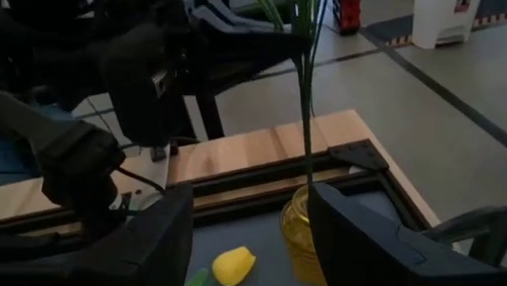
Q1. Would the jaws have to travel up or down in the wrist-cam image to be aimed directly at the vase at 300,230? Reply in plain English.
A1. Looks like down.

Q2. how far in front of the tool tip is the vase at 300,230, along the approach
Round it. Reply in plain English.
A2. I'd say 6 inches.

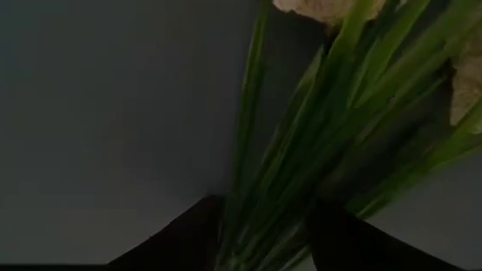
Q3. Would the jaws have to travel up or down in the wrist-cam image to be aimed directly at the white spray at 478,73? Reply in plain English.
A3. Looks like up.

